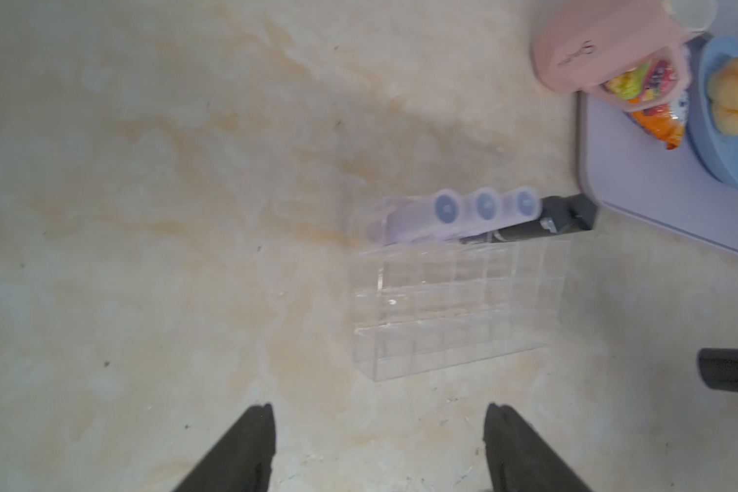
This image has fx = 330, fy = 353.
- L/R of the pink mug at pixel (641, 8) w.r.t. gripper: right
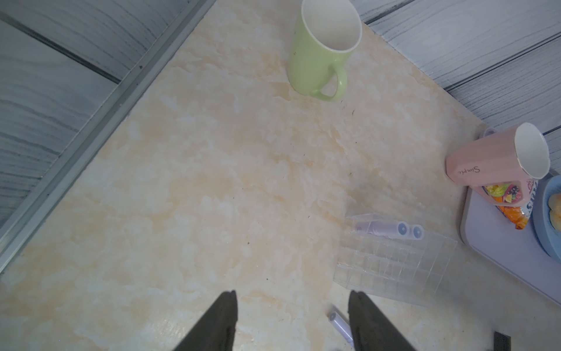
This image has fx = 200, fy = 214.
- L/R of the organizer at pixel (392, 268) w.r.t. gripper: right
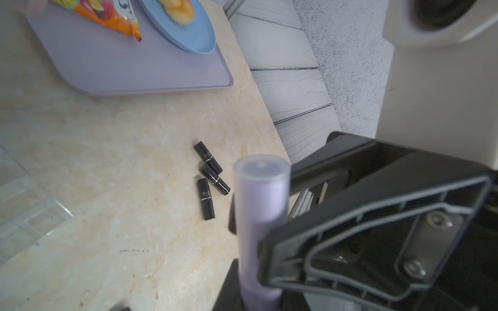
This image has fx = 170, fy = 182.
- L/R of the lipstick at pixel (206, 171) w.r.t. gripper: left
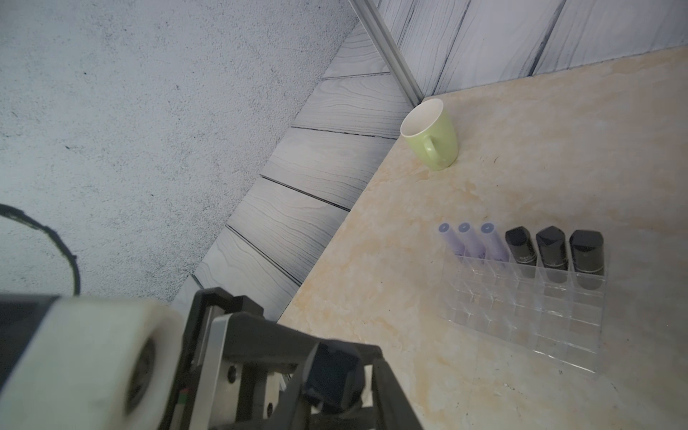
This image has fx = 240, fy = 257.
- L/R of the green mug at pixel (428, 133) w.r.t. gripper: right
